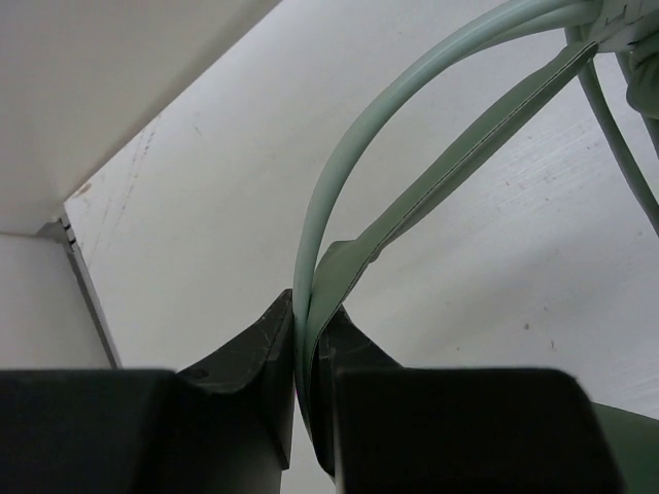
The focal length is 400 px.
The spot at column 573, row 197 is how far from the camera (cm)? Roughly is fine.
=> ~38 centimeters
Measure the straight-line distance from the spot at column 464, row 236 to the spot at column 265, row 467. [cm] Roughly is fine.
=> ~39 centimeters
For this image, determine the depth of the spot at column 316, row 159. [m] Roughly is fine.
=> ~0.49 meters
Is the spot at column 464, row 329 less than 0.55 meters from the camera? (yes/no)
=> Yes
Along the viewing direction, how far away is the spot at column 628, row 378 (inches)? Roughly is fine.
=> ~14 inches
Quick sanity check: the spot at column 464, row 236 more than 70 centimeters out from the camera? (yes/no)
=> No
